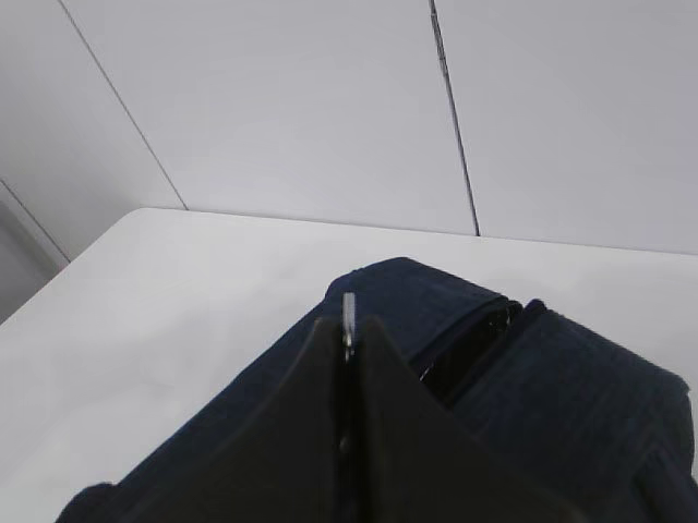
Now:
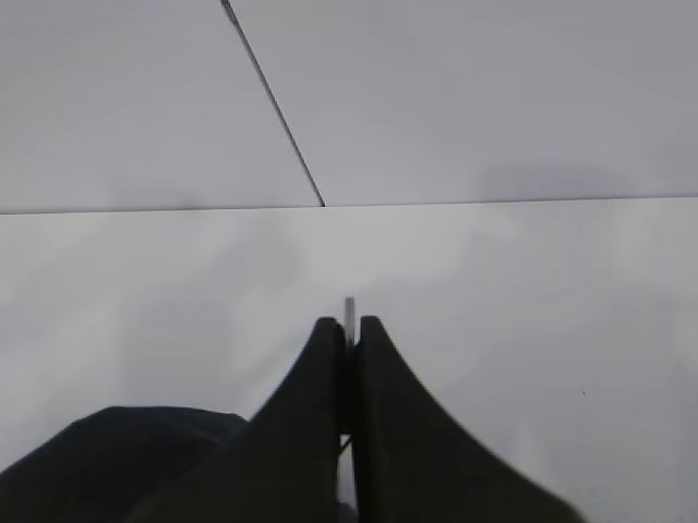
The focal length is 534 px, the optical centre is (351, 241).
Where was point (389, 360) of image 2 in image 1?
on the gripper
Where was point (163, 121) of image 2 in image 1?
[359, 148]
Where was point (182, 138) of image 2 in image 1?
[371, 164]
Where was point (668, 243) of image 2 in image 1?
out of view
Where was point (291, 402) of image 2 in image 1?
on the gripper
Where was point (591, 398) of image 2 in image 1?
out of view
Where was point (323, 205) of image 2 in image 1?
[478, 234]
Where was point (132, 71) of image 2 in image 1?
[348, 107]
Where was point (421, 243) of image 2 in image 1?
[571, 275]
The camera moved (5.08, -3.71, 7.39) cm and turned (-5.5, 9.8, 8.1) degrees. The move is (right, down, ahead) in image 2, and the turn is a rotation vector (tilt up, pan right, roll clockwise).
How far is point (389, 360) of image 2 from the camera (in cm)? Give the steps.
In image 1: it moves with the camera, so can't triangulate
Depth by eye ≈ 9.8 cm
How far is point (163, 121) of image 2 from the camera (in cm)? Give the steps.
In image 1: (359, 148)
Lens distortion: small
Corrected for the turn = (359, 148) rotated by (5.5, -9.8, -8.1) degrees = (249, 99)
Parallax in x = 249 - 163 = 86 px
Pixels from centre = 249 - 351 = -102 px
Depth = (focal length · move right - pixels from centre · move ahead) / parallax = (534 · 5.08 - (-102) · 7.39) / 86 = (2712.72 - (-753.78)) / 86 = 3466.5 / 86 = 40.3 cm
